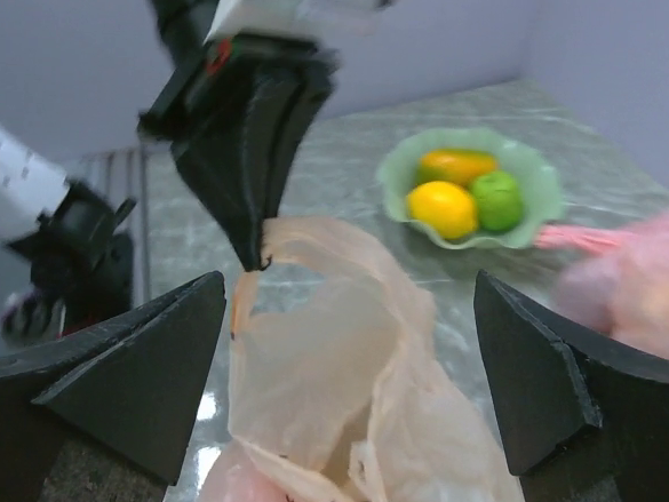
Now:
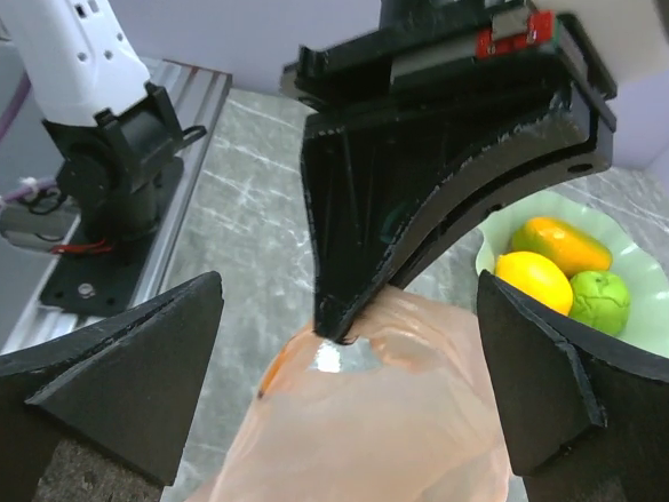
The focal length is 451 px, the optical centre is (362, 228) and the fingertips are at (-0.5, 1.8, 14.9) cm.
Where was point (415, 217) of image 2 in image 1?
[247, 173]
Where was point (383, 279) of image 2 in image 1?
[257, 216]
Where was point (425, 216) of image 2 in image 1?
[253, 170]
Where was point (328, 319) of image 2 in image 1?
[247, 258]
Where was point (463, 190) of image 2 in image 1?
[263, 144]
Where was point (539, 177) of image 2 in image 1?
[299, 115]
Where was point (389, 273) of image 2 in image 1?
[258, 211]
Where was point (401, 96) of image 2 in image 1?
[198, 112]
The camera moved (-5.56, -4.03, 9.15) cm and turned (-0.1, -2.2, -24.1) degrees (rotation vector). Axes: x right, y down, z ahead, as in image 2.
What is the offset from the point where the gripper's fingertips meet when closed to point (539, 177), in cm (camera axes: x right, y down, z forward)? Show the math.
Same point in image 1: (299, 115)
Lens distortion: small
Corrected for the turn = (299, 115) rotated by (0.1, 2.2, 24.1) degrees = (368, 102)
Parallax in x = 368 - 539 = -171 px
Pixels from centre = 368 - 362 = 6 px
Depth = (focal length * move right - pixels from centre * move ahead) / parallax = (451 * (-5.56) - 6 * 9.15) / (-171) = (-2507.56 - 54.9) / (-171) = -2562.46 / (-171) = 15.0 cm
Right of the camera = (x - centre x) * depth / focal length = (539 - 362) * 15.0 / 451 = 5.9 cm
Down from the camera = (y - centre y) * depth / focal length = (177 - 228) * 15.0 / 451 = -1.7 cm
Offset = (right, down, depth) - fingertips = (5.9, -1.7, 15.0) - (-0.5, 1.8, 14.9) = (6.4, -3.5, 0.1) cm
Is that point where the fingertips would close? no
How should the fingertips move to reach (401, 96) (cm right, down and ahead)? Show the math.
Same point in image 1: (198, 112)
Lens distortion: small
Corrected for the turn = (198, 112) rotated by (0.1, 2.2, 24.1) degrees = (278, 60)
Parallax in x = 278 - 401 = -123 px
Pixels from centre = 278 - 362 = -84 px
Depth = (focal length * move right - pixels from centre * move ahead) / parallax = (451 * (-5.56) - (-84) * 9.15) / (-123) = (-2507.56 - (-768.6)) / (-123) = -1738.96 / (-123) = 14.1 cm
Right of the camera = (x - centre x) * depth / focal length = (401 - 362) * 14.1 / 451 = 1.2 cm
Down from the camera = (y - centre y) * depth / focal length = (96 - 228) * 14.1 / 451 = -4.1 cm
Offset = (right, down, depth) - fingertips = (1.2, -4.1, 14.1) - (-0.5, 1.8, 14.9) = (1.7, -5.9, -0.8) cm
Is that point where the fingertips would close? no
